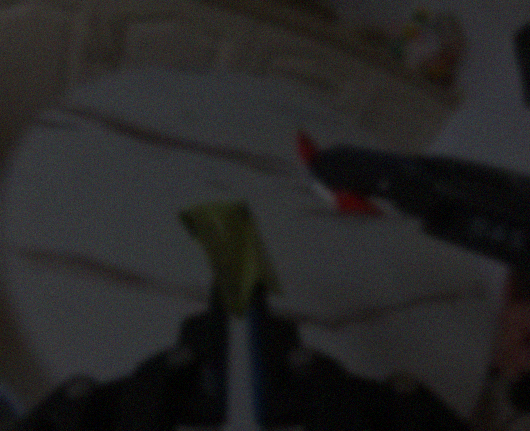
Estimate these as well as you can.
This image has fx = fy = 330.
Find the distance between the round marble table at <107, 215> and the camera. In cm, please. ~27 cm
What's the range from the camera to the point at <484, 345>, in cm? ~36 cm
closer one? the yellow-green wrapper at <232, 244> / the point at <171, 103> the yellow-green wrapper at <232, 244>
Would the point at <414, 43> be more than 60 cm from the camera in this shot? yes
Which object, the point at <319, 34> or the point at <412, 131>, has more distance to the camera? the point at <412, 131>
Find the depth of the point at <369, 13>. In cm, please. ~133 cm
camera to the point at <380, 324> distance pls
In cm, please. ~32 cm
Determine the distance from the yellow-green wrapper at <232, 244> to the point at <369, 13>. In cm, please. ~161 cm
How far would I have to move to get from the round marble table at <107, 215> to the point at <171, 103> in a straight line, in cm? ~22 cm
